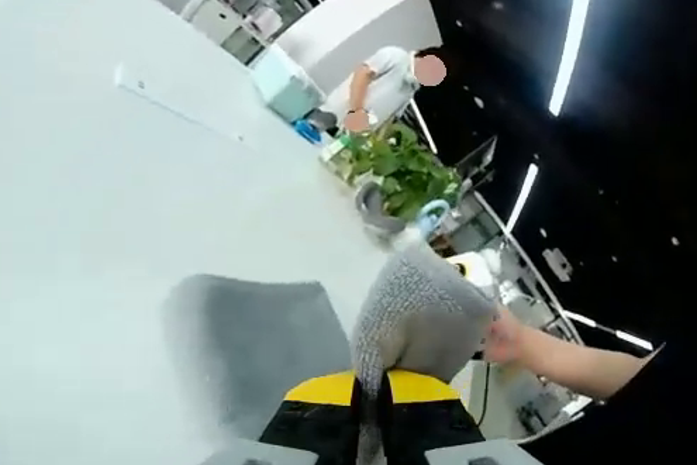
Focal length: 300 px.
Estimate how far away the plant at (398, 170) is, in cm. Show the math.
Physical size ~ 30.9 cm
Edge pixels: (353, 135), (435, 199)
Size in the image = sqrt((435 - 353)**2 + (199 - 135)**2) = 104 px
Distance from the camera = focal length * physical size / size in the image = 300 * 30.9 / 104 = 89.1 cm
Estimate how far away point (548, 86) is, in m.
2.448
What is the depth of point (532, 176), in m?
4.027
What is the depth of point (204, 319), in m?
0.169
